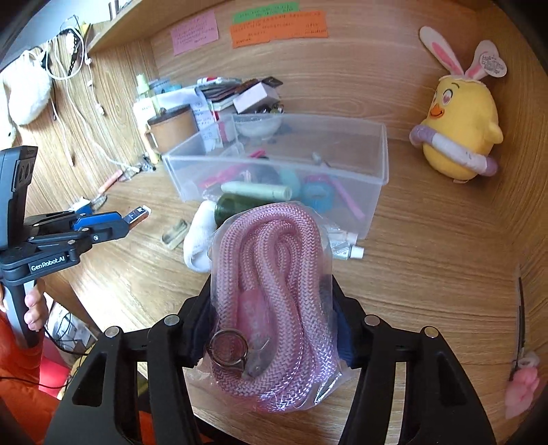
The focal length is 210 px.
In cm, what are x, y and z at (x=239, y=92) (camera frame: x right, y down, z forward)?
(-5.7, -25.4, 33.9)

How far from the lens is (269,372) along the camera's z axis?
0.07m

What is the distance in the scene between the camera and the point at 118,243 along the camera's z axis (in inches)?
9.82

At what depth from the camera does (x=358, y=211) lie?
175 millimetres

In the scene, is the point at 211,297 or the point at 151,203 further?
the point at 151,203

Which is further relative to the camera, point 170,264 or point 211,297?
point 170,264

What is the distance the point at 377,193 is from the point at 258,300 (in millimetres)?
123

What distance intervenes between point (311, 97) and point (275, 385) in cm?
45.6

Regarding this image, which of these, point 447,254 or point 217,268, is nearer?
point 217,268

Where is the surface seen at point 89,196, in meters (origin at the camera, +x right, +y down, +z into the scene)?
(-0.425, -0.073, 0.362)

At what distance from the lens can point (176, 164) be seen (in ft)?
0.77

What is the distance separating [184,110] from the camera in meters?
0.31

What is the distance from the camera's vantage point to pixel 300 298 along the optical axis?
3.81 inches

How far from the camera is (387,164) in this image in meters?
0.16

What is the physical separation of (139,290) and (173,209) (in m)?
0.13

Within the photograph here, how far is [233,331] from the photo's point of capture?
8.5 cm

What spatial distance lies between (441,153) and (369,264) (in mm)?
194

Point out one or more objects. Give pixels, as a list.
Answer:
- metal ring [228,350]
- clear plastic bag [271,301]
- coiled pink rope [274,260]
